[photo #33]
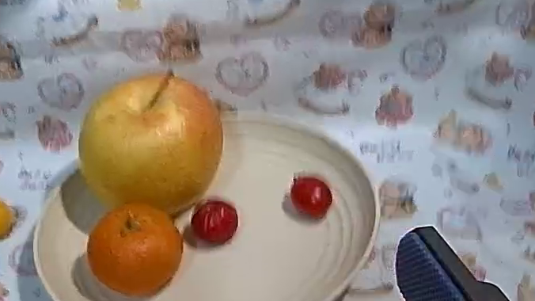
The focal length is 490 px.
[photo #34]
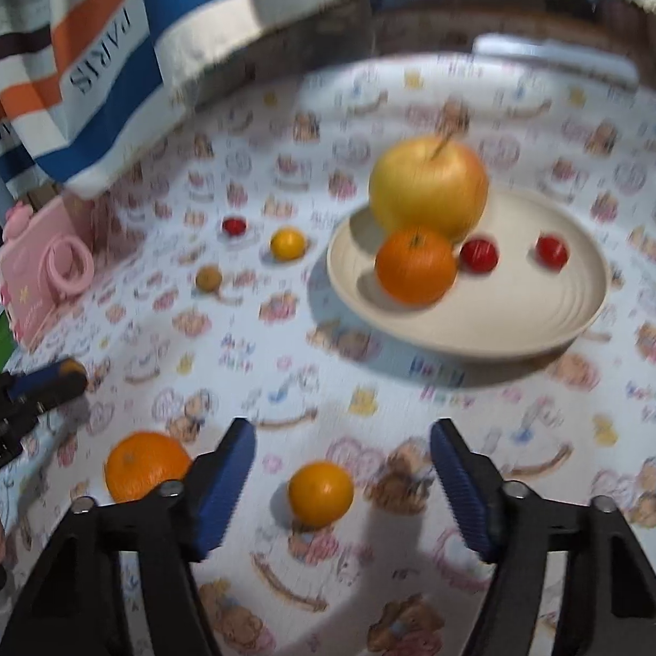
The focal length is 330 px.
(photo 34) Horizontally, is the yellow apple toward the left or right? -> right
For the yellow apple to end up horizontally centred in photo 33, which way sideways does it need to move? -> right
